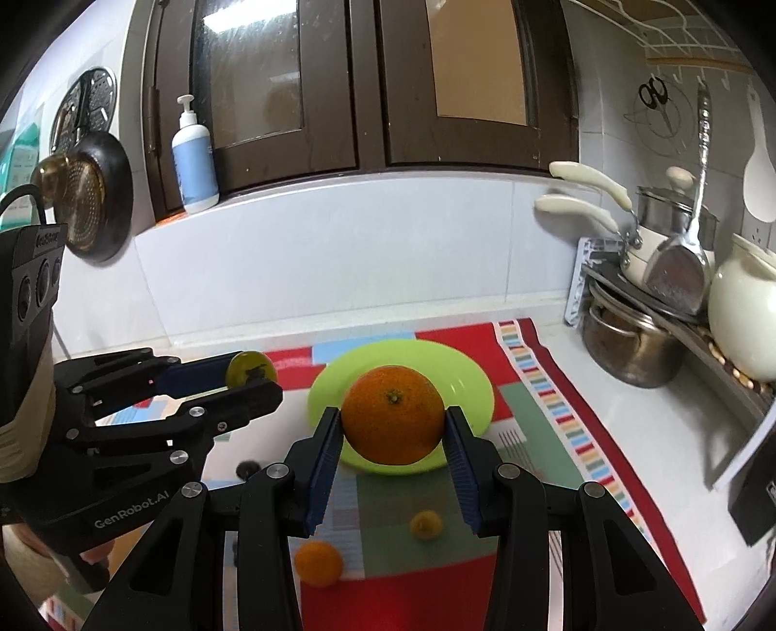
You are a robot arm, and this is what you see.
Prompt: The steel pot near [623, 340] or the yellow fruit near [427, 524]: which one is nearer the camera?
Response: yellow fruit

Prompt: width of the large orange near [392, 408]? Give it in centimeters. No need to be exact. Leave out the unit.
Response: 4

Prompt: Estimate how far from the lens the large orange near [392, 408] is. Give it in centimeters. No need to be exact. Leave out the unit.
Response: 10

